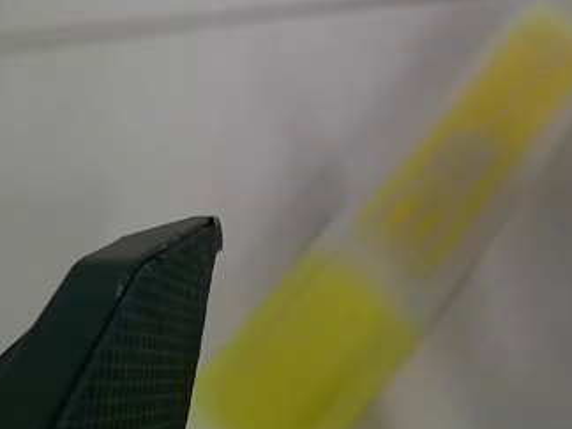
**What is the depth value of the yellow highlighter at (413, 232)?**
about 13.3 cm

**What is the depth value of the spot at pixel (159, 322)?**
about 8.2 cm

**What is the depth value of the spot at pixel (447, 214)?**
about 13.3 cm

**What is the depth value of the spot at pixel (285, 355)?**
about 12.6 cm

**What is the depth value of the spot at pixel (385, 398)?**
about 12.6 cm

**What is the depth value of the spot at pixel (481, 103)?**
about 14.4 cm

